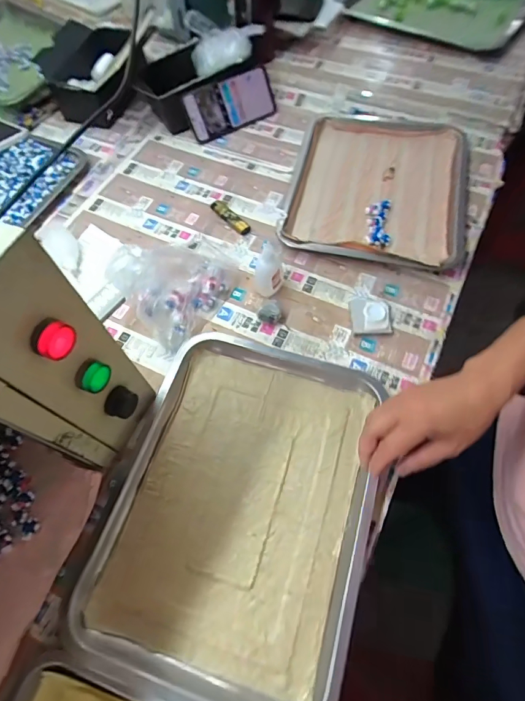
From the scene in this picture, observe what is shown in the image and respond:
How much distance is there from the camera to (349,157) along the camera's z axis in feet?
2.05

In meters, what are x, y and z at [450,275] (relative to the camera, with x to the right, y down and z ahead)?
(0.253, -0.101, 0.532)

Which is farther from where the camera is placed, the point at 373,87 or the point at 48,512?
the point at 373,87

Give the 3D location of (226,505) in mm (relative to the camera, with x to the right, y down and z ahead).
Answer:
(-39, 166, 423)

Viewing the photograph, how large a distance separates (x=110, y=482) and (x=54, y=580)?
0.10 metres

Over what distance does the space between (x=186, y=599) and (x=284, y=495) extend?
0.14 m

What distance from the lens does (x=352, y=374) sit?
0.47 metres

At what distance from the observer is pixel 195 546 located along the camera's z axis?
407 mm

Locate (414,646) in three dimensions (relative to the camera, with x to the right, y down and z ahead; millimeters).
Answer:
(254, 495, 660)

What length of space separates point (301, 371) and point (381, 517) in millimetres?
181

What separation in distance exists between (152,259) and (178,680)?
0.42 m

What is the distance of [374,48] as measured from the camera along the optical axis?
644 mm

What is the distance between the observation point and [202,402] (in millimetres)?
476

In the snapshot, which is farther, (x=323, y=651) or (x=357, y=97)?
(x=357, y=97)

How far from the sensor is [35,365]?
0.29 m

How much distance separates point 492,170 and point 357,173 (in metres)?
0.20

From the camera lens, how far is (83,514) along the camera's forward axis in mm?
417

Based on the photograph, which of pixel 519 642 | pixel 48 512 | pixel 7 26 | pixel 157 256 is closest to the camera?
pixel 48 512

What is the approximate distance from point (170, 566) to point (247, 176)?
55.0cm

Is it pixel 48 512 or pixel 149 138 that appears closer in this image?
pixel 48 512

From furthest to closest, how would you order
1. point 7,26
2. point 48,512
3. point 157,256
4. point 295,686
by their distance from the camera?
point 7,26 > point 157,256 > point 48,512 > point 295,686

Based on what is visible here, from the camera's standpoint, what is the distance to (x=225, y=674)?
35.2 centimetres

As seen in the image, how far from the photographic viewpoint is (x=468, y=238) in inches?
21.96
